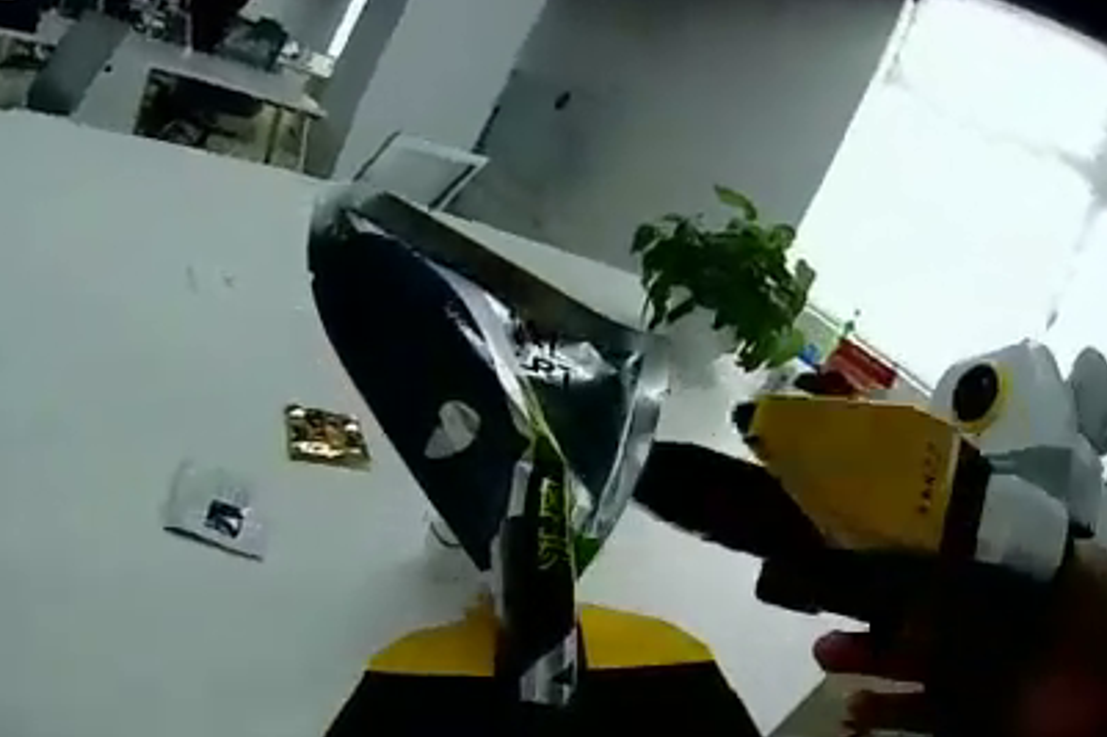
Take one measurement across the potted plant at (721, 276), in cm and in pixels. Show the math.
Real span ≈ 30.5 cm
Endpoints: (698, 220), (758, 365)
Span in the image = √((758 - 698)² + (365 - 220)²) = 157 px
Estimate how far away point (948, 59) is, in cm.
193.1
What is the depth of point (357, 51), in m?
2.757
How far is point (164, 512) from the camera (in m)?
0.285
